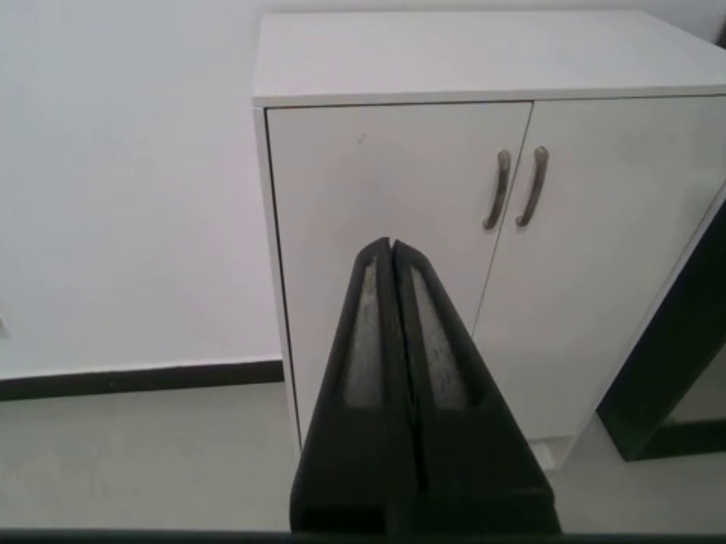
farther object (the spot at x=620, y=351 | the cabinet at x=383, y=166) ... spot at x=620, y=351
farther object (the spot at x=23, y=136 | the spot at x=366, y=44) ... spot at x=23, y=136
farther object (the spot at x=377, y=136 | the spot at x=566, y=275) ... spot at x=566, y=275
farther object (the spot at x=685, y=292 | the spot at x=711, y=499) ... spot at x=711, y=499
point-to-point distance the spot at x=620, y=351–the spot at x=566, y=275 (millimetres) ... 224
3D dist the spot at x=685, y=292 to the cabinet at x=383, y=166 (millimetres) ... 661
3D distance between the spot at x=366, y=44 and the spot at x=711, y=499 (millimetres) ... 1149
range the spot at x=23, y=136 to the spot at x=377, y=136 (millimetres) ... 591
